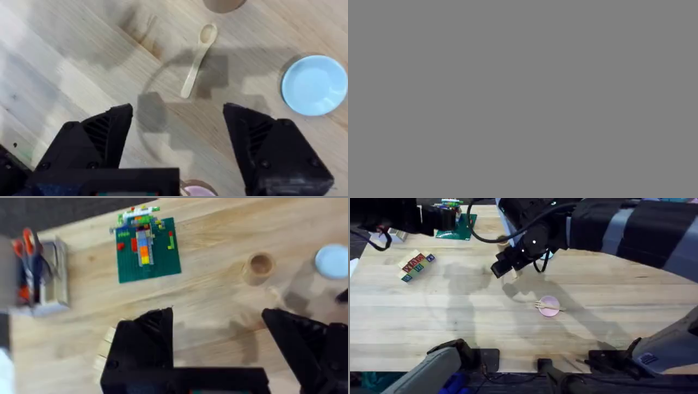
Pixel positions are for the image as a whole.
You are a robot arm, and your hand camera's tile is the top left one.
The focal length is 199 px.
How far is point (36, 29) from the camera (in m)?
0.305
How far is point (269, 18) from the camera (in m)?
0.263
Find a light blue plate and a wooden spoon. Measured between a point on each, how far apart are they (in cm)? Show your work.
Light blue plate: pixel (315, 84), depth ≈ 26.3 cm
Wooden spoon: pixel (197, 58), depth ≈ 28.0 cm
Gap in the image plane ≈ 15.9 cm
Depth gap = 28.0 − 26.3 = 1.7 cm
Straight-line distance = √(gap in the image plane² + depth gap²) = √(15.9² + 1.7²) = 16.0 cm
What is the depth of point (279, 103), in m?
0.276
